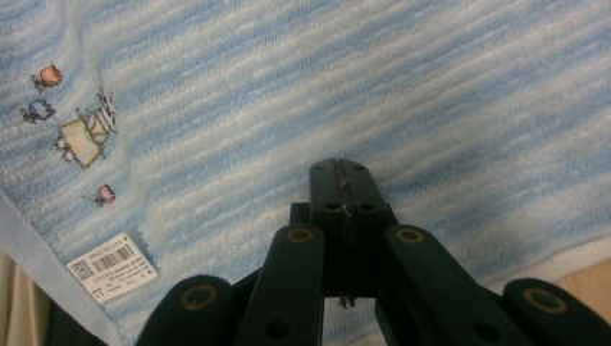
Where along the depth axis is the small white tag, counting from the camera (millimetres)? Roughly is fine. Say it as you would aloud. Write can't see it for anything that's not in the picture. one hundred forty-six millimetres
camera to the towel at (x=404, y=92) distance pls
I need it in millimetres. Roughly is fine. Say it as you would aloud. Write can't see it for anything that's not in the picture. one hundred thirty millimetres
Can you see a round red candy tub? no
